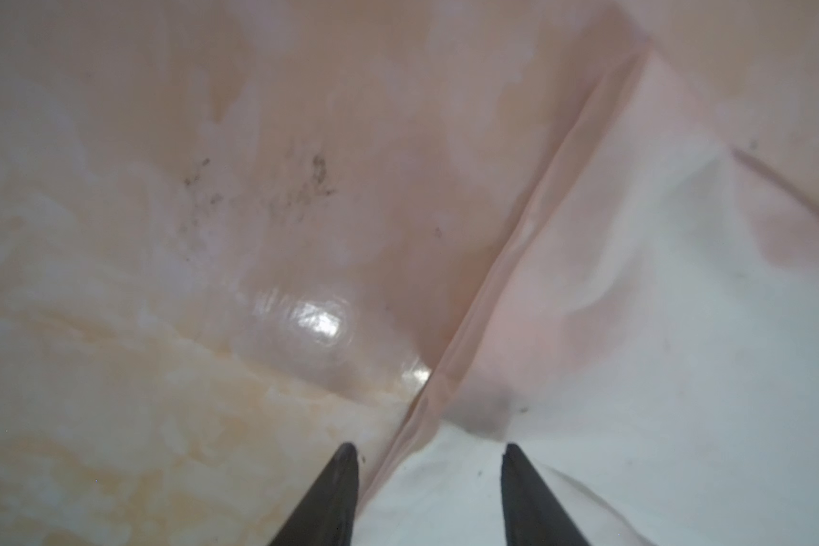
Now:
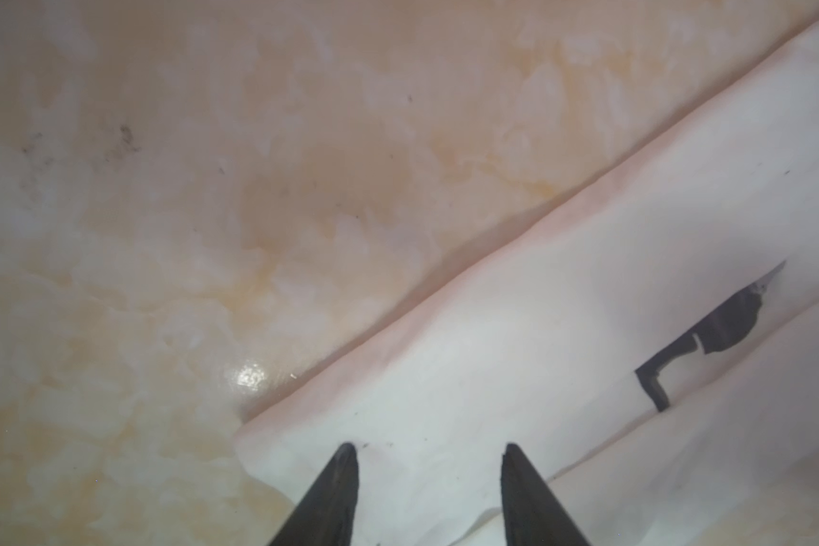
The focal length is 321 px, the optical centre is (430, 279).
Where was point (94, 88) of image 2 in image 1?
[285, 97]
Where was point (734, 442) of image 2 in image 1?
out of view
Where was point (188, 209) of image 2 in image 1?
[382, 279]
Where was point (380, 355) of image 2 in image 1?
[579, 483]
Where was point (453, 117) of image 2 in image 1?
[803, 181]
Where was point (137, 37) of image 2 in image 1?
[355, 16]
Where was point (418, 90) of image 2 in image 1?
[762, 132]
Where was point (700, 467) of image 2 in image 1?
out of view
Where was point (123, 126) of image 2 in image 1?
[316, 157]
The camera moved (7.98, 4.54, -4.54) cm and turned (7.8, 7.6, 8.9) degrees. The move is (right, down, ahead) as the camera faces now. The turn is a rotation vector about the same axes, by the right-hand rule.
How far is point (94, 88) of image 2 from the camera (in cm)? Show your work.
Same point in image 1: (285, 97)
Lens distortion: small, but non-square pixels can throw off triangulation
Estimated depth ≈ 12.8 cm
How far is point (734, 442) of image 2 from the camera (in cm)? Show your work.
Same point in image 1: out of view, so can't triangulate
Estimated depth ≈ 22.6 cm
